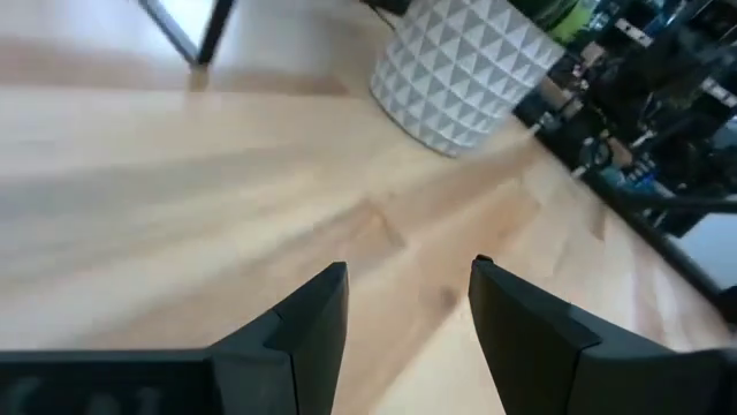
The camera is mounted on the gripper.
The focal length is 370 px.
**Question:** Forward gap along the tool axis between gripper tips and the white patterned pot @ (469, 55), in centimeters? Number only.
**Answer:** 21.7

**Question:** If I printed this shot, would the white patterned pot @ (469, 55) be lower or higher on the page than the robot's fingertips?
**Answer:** Higher.

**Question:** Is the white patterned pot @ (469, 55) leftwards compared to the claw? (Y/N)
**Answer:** N.

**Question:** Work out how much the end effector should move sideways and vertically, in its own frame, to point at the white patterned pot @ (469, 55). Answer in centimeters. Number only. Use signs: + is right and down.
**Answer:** 6.5, -7.0

